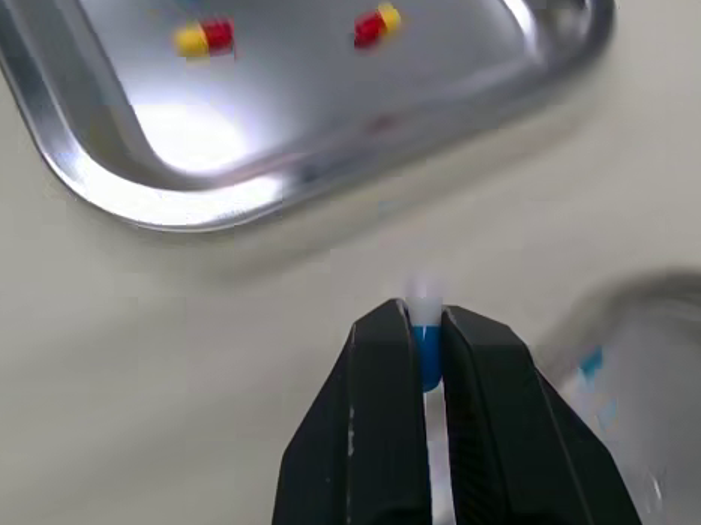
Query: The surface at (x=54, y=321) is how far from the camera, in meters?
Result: ~0.178 meters
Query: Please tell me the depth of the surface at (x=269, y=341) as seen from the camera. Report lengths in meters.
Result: ~0.182 meters
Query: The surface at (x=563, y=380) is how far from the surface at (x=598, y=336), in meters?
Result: ~0.021 meters
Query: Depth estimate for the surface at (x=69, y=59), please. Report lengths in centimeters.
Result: ~20.2 centimeters
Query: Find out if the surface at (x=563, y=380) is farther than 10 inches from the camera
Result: no
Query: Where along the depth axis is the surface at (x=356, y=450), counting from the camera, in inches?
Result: ~2.5 inches
